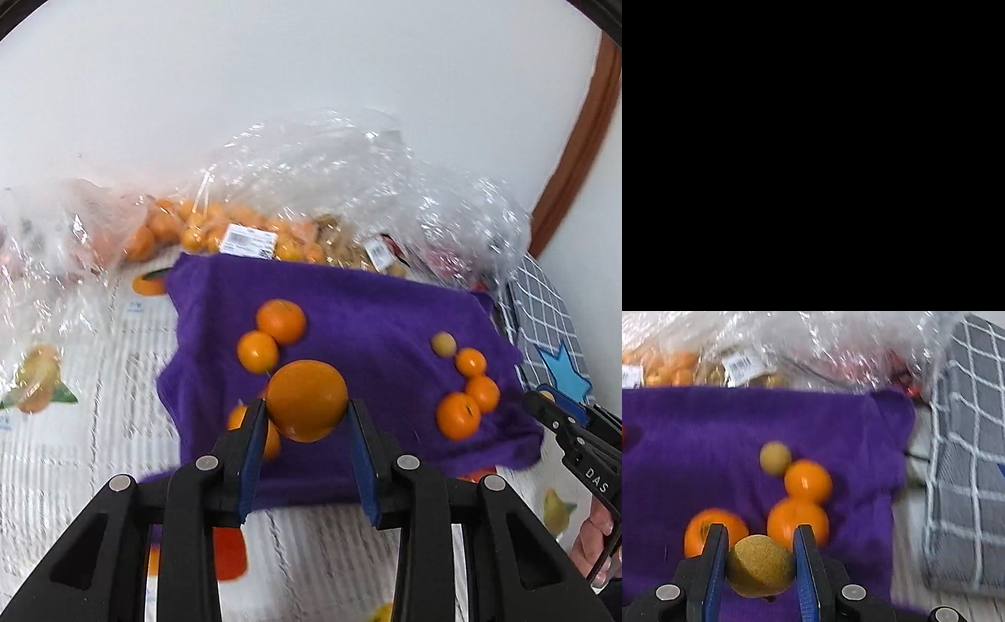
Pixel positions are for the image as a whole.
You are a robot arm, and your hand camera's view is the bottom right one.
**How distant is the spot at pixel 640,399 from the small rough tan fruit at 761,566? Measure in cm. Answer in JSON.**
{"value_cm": 27.6}

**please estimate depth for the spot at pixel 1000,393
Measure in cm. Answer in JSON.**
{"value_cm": 27.7}

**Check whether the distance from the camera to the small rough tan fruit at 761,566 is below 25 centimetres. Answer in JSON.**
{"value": true}

